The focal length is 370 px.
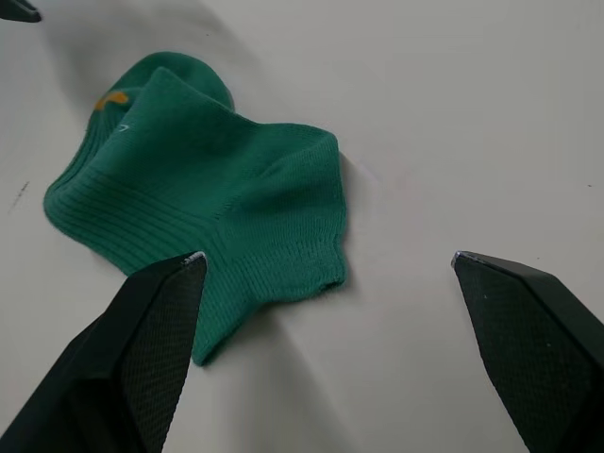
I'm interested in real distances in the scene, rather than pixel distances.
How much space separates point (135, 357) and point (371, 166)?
0.382 feet

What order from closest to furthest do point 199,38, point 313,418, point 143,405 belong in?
point 143,405, point 313,418, point 199,38

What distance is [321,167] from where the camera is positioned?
0.137 metres

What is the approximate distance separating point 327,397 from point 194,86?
0.460 ft

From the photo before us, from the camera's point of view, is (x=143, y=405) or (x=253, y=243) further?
(x=253, y=243)

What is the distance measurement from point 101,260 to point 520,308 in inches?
5.92

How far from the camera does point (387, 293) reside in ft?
0.409

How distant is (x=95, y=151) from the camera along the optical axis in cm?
15.9

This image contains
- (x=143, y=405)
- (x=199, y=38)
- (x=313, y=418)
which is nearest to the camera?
(x=143, y=405)

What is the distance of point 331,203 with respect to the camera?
137mm

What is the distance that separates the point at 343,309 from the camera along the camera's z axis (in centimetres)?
12.5

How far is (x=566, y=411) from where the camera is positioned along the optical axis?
6.1cm

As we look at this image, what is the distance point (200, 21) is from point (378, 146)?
0.145 meters

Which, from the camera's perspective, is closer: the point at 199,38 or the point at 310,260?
the point at 310,260

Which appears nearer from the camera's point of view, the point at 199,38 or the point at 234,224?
the point at 234,224

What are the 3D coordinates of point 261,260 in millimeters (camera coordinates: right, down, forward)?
(-14, 12, 130)

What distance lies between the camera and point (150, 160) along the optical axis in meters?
0.147

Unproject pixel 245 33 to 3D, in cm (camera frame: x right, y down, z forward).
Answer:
(-3.2, -10.9, 21.1)

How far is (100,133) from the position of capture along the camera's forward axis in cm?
16.4

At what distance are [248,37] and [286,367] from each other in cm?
17.8

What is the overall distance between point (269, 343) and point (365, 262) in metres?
0.043

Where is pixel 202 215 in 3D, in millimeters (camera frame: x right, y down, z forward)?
(-38, -3, 140)

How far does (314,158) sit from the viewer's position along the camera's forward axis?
0.138 metres
